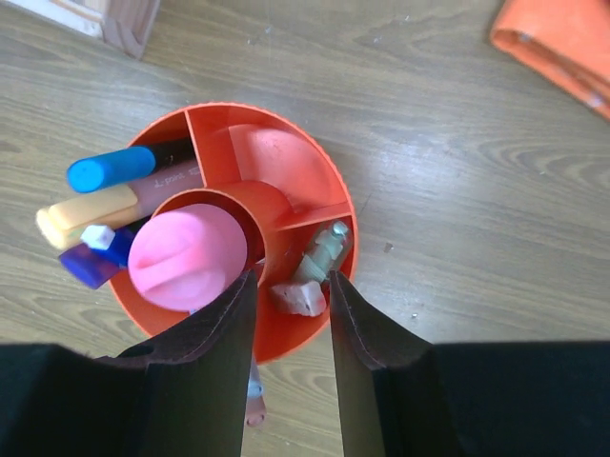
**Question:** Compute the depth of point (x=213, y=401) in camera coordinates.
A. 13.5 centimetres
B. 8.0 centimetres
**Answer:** B

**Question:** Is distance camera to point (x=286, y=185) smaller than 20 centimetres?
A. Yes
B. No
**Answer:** B

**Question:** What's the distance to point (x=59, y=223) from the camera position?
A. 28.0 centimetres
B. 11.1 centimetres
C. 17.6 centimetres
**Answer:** C

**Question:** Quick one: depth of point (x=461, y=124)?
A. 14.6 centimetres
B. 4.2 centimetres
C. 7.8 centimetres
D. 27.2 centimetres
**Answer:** D

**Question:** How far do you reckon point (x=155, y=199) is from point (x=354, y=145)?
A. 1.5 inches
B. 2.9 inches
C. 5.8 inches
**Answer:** C

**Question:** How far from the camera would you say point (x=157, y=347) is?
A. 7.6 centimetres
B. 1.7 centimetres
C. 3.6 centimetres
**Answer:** A

